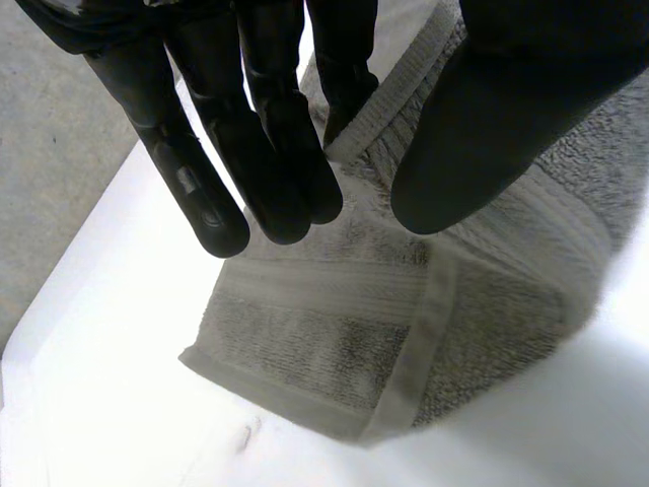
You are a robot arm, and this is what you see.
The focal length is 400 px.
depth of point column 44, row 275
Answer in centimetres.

65.9 cm

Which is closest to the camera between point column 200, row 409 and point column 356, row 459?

Point column 356, row 459

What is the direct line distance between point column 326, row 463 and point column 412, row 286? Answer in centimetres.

10.8 cm

